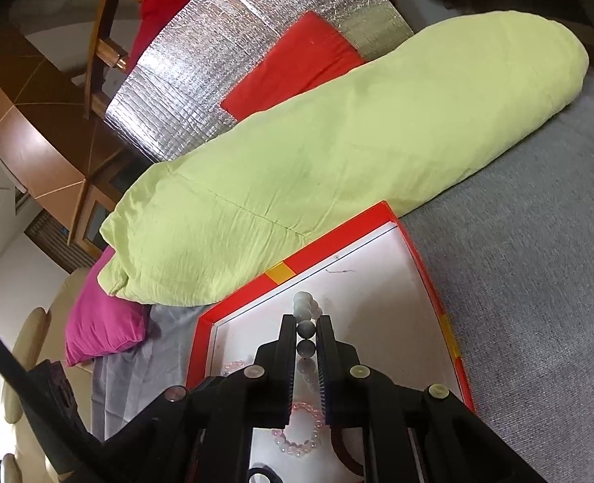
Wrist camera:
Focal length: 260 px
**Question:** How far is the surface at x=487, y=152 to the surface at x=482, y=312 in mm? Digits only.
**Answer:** 136

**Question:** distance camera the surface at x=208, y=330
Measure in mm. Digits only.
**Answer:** 306

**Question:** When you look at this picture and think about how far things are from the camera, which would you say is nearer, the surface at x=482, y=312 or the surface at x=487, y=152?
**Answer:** surface at x=482, y=312

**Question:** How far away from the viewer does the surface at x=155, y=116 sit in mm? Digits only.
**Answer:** 749

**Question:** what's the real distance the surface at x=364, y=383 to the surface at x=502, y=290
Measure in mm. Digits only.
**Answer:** 123

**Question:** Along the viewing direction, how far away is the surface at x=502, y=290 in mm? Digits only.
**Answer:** 120

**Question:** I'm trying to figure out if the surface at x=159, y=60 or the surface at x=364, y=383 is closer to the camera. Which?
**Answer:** surface at x=364, y=383

